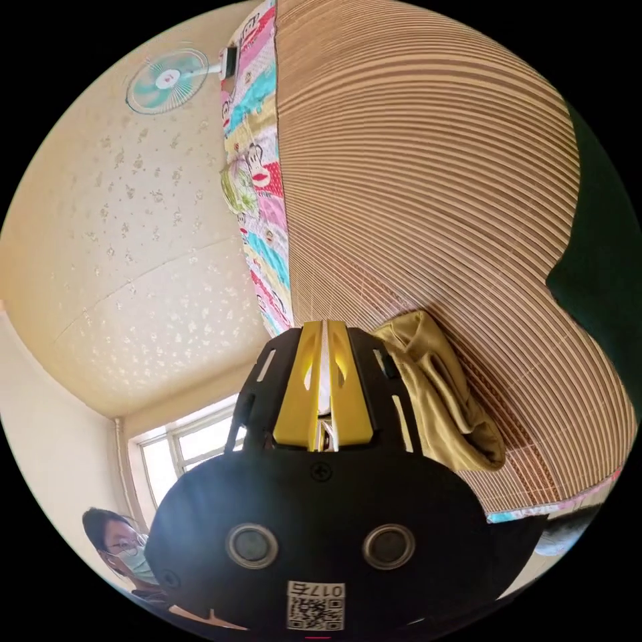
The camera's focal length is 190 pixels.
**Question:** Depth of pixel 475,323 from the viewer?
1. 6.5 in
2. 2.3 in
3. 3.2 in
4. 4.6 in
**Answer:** 1

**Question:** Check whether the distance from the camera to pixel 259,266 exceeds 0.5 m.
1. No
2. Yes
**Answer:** 2

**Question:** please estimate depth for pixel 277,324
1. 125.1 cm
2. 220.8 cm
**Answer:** 1

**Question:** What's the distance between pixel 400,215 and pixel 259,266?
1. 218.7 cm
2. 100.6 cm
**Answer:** 2

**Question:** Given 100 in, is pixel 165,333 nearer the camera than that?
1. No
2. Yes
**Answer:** 2

